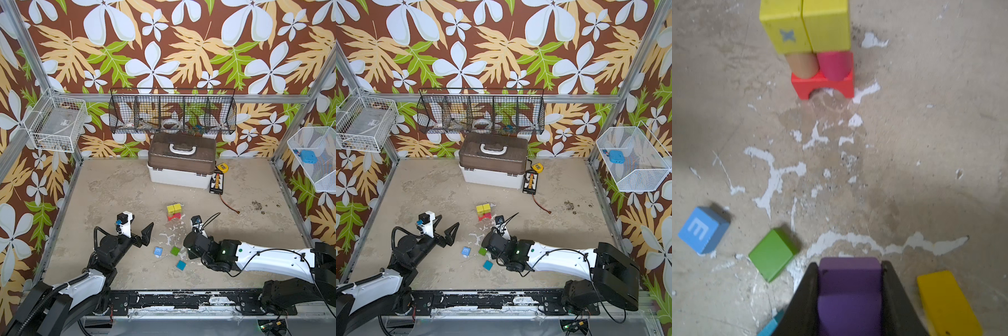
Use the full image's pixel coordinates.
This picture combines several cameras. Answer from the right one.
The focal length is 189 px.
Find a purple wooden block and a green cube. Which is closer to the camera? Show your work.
Purple wooden block: pixel (850, 299), depth ≈ 8.1 cm
Green cube: pixel (772, 254), depth ≈ 16.0 cm
Depths: 8.1 < 16.0
Answer: purple wooden block
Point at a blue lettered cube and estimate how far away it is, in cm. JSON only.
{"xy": [703, 230], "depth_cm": 17.0}
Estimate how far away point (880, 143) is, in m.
0.19
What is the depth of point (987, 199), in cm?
17.0
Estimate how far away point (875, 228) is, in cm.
17.2
